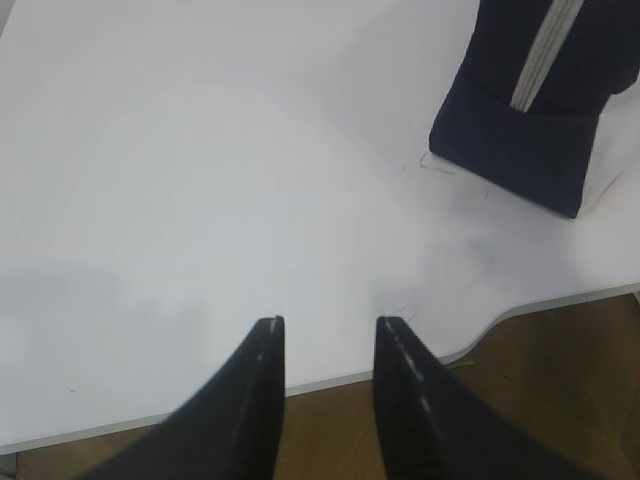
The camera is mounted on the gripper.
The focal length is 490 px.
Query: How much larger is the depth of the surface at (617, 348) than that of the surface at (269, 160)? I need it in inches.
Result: 25.7
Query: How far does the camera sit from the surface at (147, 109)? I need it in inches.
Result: 20.6
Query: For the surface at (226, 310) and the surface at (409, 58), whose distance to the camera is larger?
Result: surface at (409, 58)
